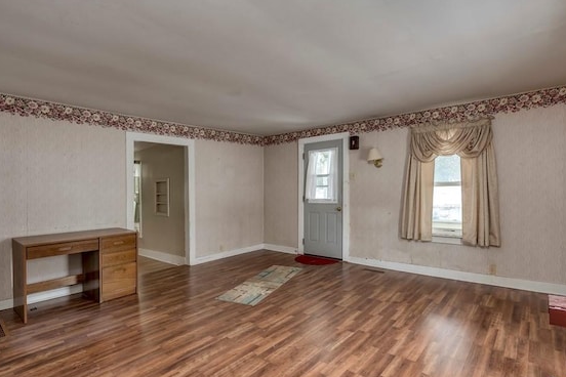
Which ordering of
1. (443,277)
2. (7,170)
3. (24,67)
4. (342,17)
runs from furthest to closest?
(443,277), (7,170), (24,67), (342,17)

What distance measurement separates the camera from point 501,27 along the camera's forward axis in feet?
7.15

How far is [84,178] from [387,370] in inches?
163

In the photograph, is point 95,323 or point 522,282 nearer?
point 95,323

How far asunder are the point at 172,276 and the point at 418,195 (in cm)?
386

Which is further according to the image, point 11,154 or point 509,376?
point 11,154

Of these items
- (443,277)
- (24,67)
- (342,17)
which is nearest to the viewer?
(342,17)

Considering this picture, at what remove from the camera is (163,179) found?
5927mm

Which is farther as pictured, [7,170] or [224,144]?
[224,144]

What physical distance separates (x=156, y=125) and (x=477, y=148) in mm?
4644

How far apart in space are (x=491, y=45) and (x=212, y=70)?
231cm

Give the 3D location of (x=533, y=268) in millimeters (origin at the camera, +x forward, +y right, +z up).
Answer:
(3812, 3077, -992)

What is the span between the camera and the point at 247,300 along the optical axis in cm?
360

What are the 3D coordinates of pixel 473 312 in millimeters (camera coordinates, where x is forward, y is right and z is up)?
(3206, 1969, -1293)

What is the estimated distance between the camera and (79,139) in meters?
4.12

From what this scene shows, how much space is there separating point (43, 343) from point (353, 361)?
2573mm

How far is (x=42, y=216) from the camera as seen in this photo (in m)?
3.76

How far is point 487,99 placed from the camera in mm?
4071

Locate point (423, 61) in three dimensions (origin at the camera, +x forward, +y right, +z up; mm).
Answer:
(2779, 1240, 1111)

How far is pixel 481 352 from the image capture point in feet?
7.93

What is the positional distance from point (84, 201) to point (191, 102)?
192cm

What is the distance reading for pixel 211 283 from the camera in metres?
4.30

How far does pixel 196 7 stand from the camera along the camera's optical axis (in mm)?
1916
